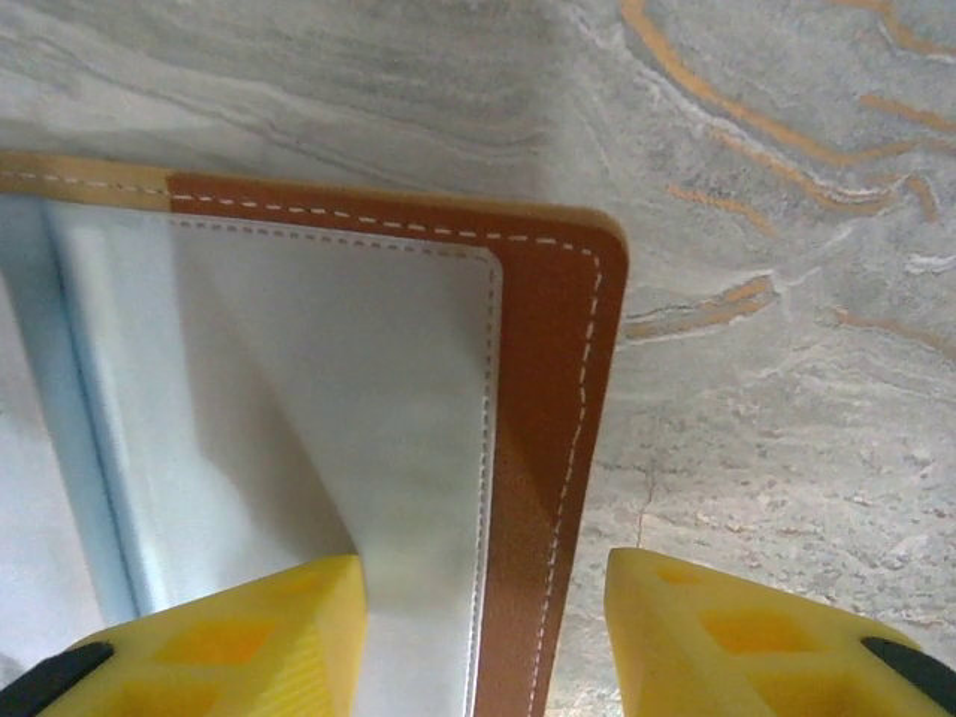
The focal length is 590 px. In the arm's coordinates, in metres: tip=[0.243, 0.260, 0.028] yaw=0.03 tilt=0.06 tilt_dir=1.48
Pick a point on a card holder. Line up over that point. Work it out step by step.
Card holder: pixel (314, 372)
Spot straight below the gripper: (485, 552)
Offset right in the image ≈ -0.025 m
Offset up in the image ≈ 0.034 m
Image right, in the arm's axes = (cos(yaw), sin(yaw)) = (cos(0.03), sin(0.03)) = (1.000, 0.030)
Image up, in the arm's axes = (-sin(yaw), cos(yaw)) = (-0.030, 1.000)
Move = offset right · image right + offset up · image up = -0.025 · (1.000, 0.030) + 0.034 · (-0.030, 1.000) = (-0.026, 0.033) m
New position = tip + move = (0.243, 0.260) + (-0.026, 0.033) = (0.217, 0.293) m
Length of the move = √((-0.026)² + 0.033²) = 0.042 m
Lined up before the move (within 0.02 m)? 0.042 ≥ 0.02, so no
